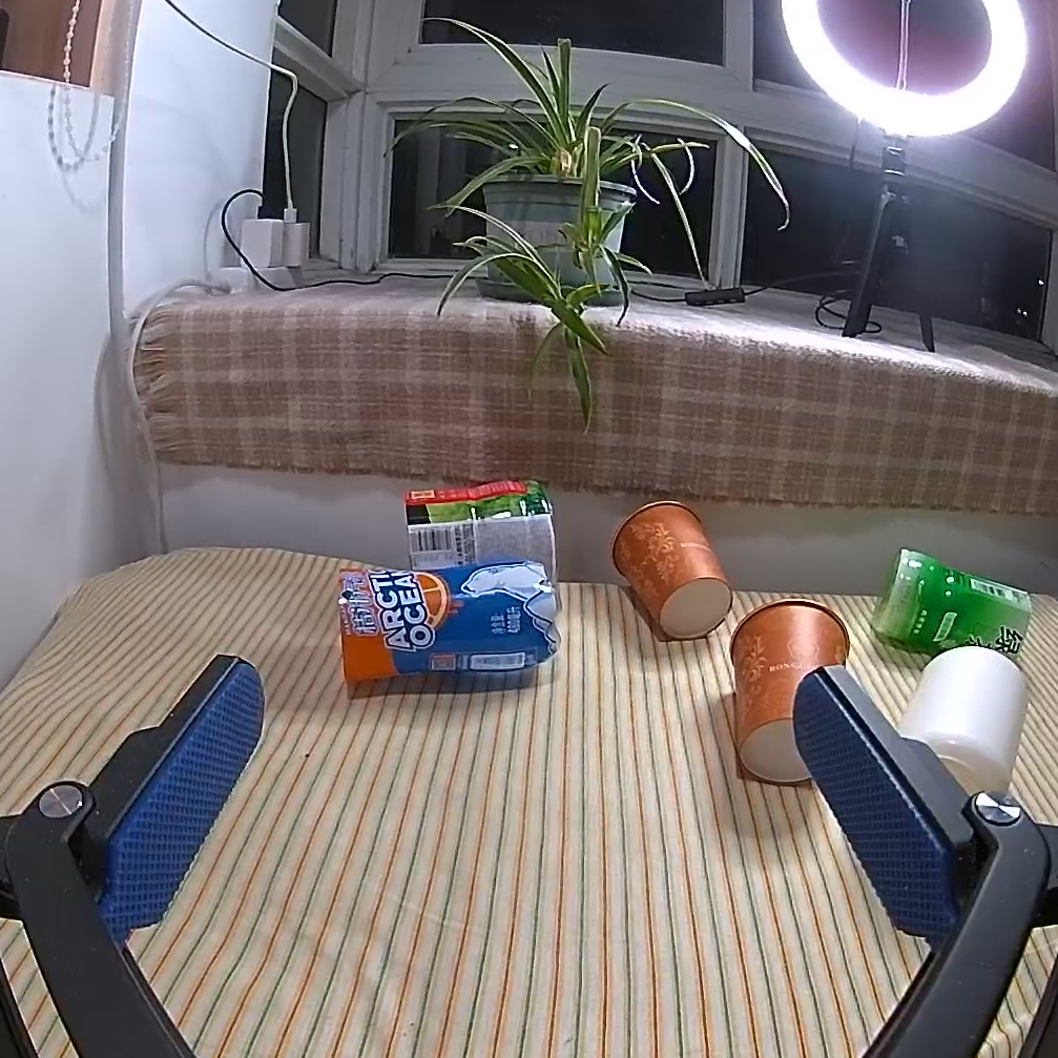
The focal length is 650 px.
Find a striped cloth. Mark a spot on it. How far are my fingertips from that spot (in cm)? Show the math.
Where the fingertips would meet: at (520, 655), depth ≈ 13.1 cm
Striped cloth: at (716, 405), depth ≈ 47.2 cm
Ahead = object depth − fingertip depth = 47.2 − 13.1 = 34.1 cm
Right of the fingertips ≈ 14.7 cm
Down from the fingertips ≈ -9.6 cm
Total distance = √(ahead² + right² + down²) = √(34.1² + 14.7² + (-9.6)²) = 38.4 cm
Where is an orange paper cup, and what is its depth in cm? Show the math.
Position in the image: (663, 552)
Edge pixels: (636, 596), (711, 545)
Size in the image = √((711 − 636)² + (596 − 545)²) = 91 px
Actual size ≈ 6.1 cm
Depth = focal length × actual size / size in the image = 650 × 6.1 / 91 = 43.6 cm
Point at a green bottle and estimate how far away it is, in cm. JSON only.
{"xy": [931, 608], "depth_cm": 38.1}
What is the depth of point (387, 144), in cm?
106.9
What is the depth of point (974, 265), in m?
1.125
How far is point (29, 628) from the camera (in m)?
0.373
